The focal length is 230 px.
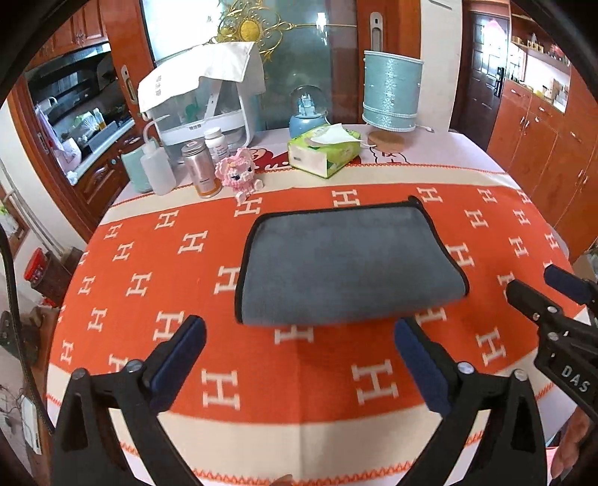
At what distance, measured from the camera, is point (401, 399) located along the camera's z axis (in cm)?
19.5

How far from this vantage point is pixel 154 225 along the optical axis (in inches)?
15.85

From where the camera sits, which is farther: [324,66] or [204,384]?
[324,66]

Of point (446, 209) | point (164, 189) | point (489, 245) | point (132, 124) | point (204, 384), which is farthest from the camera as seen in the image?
point (132, 124)

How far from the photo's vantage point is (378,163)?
0.458m

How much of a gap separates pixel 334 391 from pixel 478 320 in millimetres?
216

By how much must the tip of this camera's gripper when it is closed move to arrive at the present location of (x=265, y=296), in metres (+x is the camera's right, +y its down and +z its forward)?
(-0.036, 0.015, 0.129)

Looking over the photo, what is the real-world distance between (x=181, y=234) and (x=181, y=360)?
0.341m

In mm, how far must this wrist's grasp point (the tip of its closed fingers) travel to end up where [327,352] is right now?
137

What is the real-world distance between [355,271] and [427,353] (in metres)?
0.210

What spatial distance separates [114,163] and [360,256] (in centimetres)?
173.2

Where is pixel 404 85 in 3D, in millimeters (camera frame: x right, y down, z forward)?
(226, -353, 349)

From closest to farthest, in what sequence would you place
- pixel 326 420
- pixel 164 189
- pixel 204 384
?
pixel 326 420
pixel 204 384
pixel 164 189

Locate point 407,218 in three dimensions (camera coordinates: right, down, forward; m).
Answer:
(0.175, -0.055, 0.335)

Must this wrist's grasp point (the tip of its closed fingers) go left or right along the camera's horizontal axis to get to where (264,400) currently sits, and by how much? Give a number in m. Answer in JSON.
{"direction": "left", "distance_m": 0.035}

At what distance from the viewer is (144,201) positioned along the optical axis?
46.6cm

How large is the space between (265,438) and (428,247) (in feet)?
1.059

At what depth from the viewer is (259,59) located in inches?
17.58

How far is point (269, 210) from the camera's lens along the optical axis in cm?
39.0

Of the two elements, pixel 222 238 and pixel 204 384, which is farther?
pixel 222 238

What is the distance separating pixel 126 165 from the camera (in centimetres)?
41.9

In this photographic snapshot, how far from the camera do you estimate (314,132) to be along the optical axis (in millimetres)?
427

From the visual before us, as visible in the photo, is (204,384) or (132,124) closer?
(204,384)

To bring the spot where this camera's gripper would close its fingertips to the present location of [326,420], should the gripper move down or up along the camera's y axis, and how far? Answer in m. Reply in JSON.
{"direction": "down", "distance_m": 0.139}

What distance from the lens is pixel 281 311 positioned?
25.1 cm

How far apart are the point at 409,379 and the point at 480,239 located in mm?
277

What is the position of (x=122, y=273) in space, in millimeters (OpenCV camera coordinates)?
(-324, 37, 333)
